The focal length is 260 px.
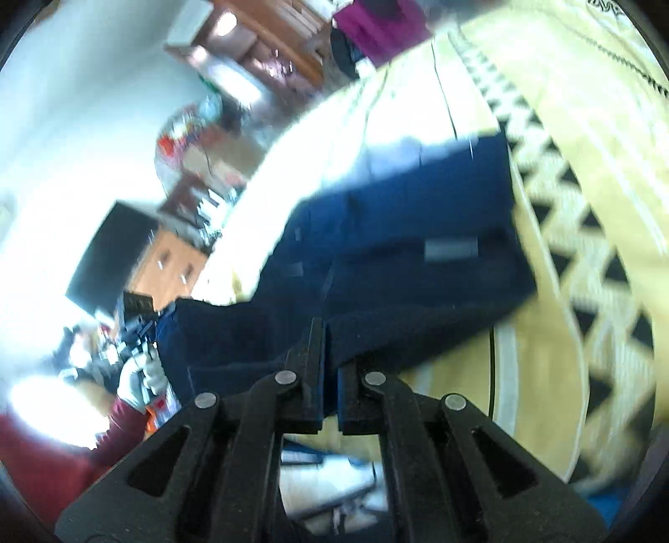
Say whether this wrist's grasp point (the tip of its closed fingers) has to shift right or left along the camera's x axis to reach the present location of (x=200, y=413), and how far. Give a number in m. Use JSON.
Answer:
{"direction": "left", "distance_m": 0.039}

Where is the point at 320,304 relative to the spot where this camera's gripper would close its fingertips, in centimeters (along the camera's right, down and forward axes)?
(-1.3, 2.5, 27.9)

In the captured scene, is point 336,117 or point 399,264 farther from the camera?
point 336,117

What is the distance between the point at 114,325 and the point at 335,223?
1.574 m

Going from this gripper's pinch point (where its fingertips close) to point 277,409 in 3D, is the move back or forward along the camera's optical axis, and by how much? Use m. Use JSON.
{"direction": "back", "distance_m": 0.063}

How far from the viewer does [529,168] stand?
0.827 feet

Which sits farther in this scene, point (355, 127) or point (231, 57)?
point (231, 57)

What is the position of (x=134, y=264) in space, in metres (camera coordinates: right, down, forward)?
(-1.285, -0.017, 1.343)

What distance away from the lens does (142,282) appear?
127.2 centimetres

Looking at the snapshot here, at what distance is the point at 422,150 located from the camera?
0.451 m

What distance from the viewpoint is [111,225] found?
52.41 inches

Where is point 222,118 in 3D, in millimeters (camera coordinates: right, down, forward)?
(-956, -1349, 1891)

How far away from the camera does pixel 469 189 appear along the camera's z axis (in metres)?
0.312

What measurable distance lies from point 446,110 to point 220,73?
8.553 ft

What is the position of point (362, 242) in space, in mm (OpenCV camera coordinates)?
(56, -40, 408)

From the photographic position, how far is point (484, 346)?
21.2 cm

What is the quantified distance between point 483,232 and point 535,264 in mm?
80

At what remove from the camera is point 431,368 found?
0.243 m

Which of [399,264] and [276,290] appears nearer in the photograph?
[399,264]

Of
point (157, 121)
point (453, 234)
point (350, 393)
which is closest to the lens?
point (350, 393)

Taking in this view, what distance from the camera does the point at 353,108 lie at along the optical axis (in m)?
0.854

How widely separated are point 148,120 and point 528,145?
2.692 m

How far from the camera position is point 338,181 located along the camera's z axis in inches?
24.28

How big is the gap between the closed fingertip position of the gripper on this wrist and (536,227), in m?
0.268

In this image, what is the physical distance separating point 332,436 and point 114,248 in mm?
1829

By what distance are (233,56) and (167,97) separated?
39.93 inches

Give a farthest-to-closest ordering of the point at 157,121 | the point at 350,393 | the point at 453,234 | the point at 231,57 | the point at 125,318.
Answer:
the point at 231,57
the point at 157,121
the point at 125,318
the point at 453,234
the point at 350,393
